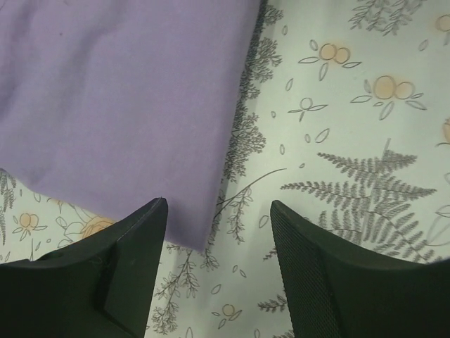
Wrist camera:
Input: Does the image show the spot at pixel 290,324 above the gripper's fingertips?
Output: No.
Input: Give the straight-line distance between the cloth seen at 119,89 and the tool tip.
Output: About 97 millimetres.
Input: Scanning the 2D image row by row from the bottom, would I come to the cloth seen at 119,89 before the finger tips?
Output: No.
